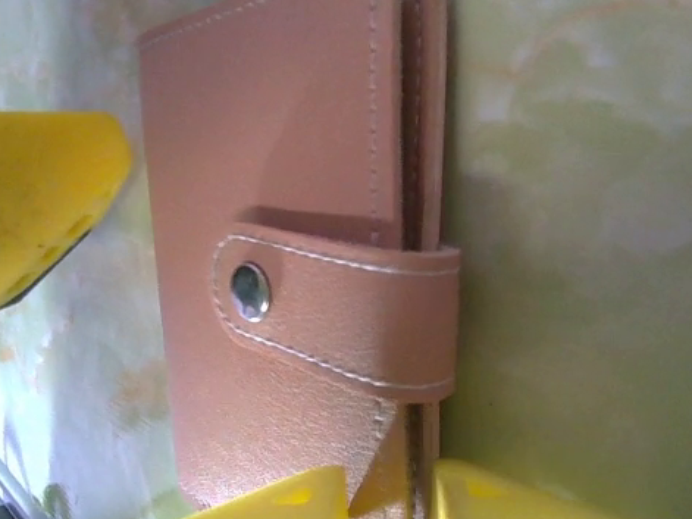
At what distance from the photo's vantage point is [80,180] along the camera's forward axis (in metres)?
0.16

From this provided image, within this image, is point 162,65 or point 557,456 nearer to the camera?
point 557,456

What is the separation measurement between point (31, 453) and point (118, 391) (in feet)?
0.46

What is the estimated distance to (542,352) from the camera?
0.08m

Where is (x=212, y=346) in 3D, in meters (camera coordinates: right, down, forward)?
(-0.028, 0.018, 0.122)

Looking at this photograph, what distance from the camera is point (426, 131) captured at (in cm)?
8.6

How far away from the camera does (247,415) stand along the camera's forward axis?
0.372 feet

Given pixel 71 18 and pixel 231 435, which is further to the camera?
pixel 71 18

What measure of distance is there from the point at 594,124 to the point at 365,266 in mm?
36

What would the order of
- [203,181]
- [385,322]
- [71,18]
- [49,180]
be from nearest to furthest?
[385,322], [203,181], [49,180], [71,18]

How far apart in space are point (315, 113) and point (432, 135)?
1.9cm

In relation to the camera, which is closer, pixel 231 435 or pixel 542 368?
pixel 542 368

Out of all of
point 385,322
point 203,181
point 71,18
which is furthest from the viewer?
point 71,18

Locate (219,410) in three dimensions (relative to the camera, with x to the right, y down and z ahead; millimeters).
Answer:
(-27, 32, 122)

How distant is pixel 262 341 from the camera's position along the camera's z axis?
100 millimetres

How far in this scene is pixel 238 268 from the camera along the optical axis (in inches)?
3.96

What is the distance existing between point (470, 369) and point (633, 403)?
0.03m

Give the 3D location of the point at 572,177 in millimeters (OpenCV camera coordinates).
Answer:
(31, -11, 77)

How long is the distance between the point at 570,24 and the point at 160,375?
0.15m

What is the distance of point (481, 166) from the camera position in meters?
0.09

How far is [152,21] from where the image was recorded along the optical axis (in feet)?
0.51

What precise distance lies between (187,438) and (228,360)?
3.1 cm

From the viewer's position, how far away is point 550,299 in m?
0.08
